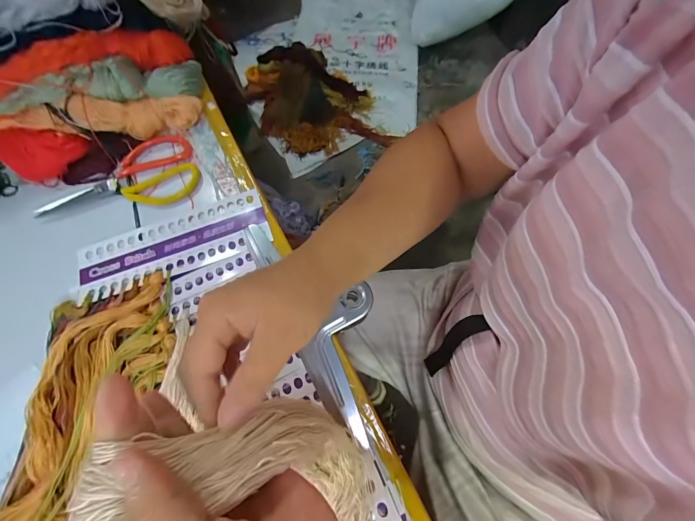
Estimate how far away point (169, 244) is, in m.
0.414
